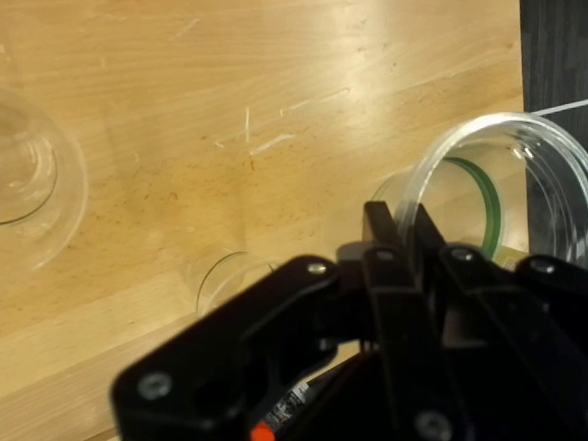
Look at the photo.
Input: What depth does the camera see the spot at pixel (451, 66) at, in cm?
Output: 46 cm.
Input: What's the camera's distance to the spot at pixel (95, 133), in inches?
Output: 13 in.
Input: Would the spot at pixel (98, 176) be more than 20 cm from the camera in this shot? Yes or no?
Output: Yes.
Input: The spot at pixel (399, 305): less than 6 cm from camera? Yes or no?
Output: No.
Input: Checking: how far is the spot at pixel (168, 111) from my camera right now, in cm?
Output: 35 cm.
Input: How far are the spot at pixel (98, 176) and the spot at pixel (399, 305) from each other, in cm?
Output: 29 cm.
